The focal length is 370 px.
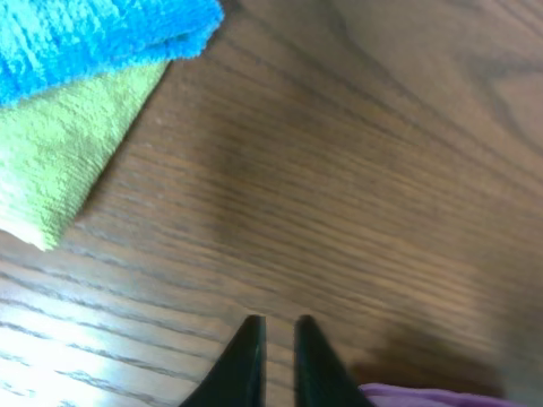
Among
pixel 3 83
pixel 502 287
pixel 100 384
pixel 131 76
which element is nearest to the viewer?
pixel 3 83

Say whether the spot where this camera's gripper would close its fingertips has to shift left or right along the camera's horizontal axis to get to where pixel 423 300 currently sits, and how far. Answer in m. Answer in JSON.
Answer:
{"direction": "right", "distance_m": 0.091}

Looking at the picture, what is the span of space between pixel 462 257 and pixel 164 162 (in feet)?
0.60

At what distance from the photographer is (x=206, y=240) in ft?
0.61

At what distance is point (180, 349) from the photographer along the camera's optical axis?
0.18 metres

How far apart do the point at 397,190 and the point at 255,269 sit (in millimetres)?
94

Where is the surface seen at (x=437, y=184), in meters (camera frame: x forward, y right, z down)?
(0.218, 0.099, -0.011)

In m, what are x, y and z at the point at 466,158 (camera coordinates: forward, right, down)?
(0.224, 0.120, -0.028)

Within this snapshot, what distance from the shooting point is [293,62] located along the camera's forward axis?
19.4 centimetres

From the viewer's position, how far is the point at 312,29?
19.7cm

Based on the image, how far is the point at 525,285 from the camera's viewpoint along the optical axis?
0.778ft

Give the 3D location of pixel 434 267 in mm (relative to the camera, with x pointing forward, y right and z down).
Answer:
(219, 98, 39)

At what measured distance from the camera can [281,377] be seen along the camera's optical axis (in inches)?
7.72

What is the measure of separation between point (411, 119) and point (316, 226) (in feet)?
0.28

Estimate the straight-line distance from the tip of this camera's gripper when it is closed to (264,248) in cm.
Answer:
9.8

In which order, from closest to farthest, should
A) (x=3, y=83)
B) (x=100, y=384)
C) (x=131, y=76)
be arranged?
(x=3, y=83) → (x=131, y=76) → (x=100, y=384)

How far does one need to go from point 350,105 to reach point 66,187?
0.477 feet

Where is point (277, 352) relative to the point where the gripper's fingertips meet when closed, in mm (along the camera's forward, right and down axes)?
(100, 3, 45)

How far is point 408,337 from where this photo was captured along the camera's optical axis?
0.707 ft

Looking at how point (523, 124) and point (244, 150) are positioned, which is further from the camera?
point (523, 124)

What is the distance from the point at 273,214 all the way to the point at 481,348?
162 millimetres

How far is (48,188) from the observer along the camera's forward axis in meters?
0.13

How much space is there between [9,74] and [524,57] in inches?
10.96

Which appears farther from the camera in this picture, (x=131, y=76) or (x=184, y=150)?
(x=184, y=150)

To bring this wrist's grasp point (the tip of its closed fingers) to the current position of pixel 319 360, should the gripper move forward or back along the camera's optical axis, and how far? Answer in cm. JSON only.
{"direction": "back", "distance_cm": 2.7}

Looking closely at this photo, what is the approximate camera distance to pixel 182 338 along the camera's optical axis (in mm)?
183

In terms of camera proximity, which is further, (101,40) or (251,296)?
(251,296)
